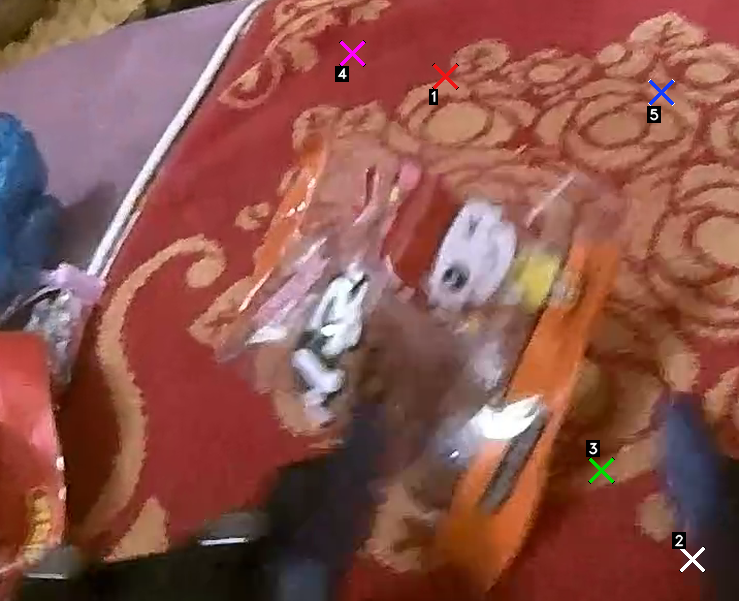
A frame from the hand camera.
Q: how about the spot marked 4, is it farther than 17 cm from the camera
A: Yes.
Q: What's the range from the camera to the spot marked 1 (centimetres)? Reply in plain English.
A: The depth is 23.2 cm.
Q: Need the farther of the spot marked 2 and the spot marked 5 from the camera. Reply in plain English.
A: The spot marked 5, I'd say.
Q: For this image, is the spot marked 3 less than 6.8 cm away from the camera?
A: No.
